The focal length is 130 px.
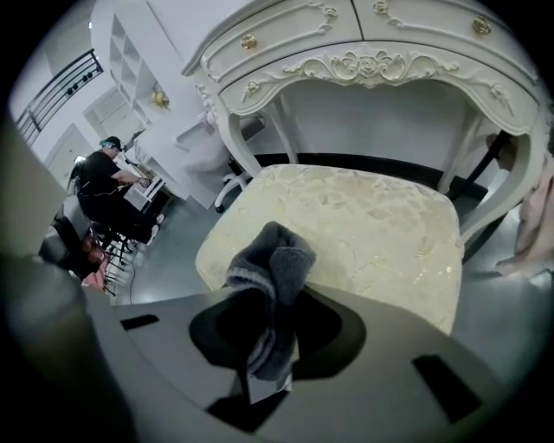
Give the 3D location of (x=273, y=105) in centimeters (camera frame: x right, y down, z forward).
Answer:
(-3.2, -58.5, 55.1)

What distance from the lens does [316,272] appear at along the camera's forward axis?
115 millimetres

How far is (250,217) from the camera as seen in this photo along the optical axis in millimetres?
183

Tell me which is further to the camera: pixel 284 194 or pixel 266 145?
pixel 266 145

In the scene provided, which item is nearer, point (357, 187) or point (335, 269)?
point (335, 269)

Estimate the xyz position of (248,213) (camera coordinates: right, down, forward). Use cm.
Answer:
(-4.6, -0.7, 19.0)

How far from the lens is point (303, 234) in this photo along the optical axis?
0.462 ft

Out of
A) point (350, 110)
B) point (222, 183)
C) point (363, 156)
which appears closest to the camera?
point (350, 110)

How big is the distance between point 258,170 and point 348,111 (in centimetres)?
53.8

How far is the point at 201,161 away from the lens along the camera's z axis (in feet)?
1.746

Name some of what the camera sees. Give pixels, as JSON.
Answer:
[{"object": "white dressing table", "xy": [364, 52]}]

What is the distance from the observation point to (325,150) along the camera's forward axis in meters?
0.748

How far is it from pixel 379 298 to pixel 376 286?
11 millimetres

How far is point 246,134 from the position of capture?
0.583 metres

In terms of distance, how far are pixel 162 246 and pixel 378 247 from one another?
1700 mm

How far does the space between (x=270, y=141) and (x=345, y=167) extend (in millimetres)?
558

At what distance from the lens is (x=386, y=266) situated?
9.5 centimetres

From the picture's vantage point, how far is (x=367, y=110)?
439 millimetres
